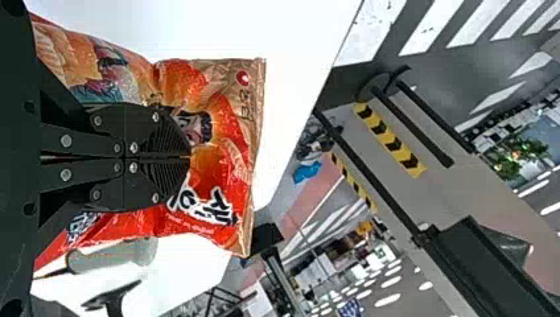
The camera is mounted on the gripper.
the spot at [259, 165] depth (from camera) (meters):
0.674
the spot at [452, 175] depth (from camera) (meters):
2.322
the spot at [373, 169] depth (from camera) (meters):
2.572
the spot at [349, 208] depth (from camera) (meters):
7.028
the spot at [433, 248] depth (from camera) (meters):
1.418
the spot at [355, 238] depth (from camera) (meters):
10.912
